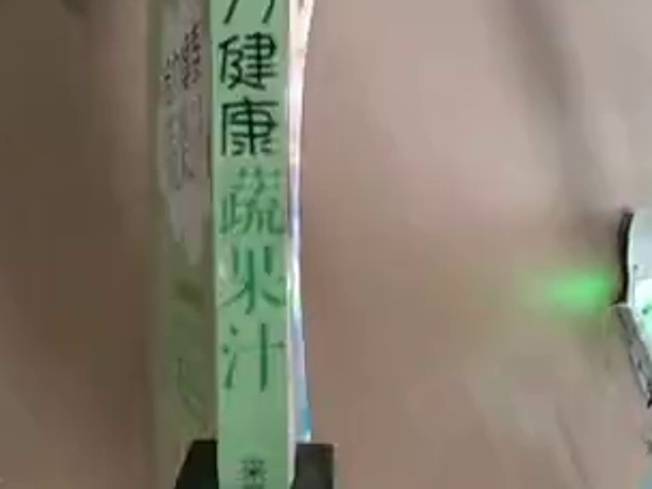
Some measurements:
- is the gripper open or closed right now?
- Its black jaws look closed on the pale green book, one on each side.
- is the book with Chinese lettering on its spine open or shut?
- shut
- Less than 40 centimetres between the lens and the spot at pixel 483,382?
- no
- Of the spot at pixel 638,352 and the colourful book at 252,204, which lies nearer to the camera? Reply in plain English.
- Pretty sure it's the colourful book at 252,204.
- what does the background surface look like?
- plain, brownish-beige, a bit blurry
